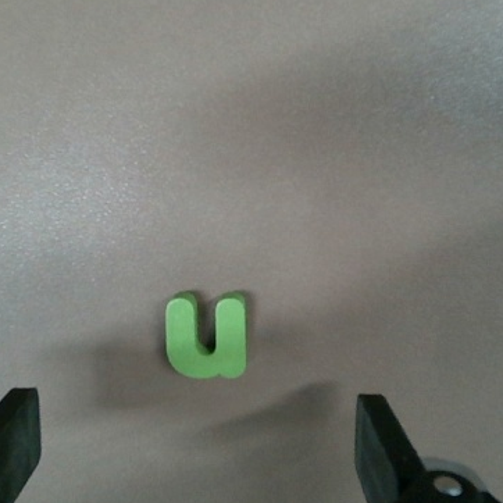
In its own frame, the gripper should go toward the chunky green foam letter near (189, 356) by 0.00 metres left and 0.02 metres up.
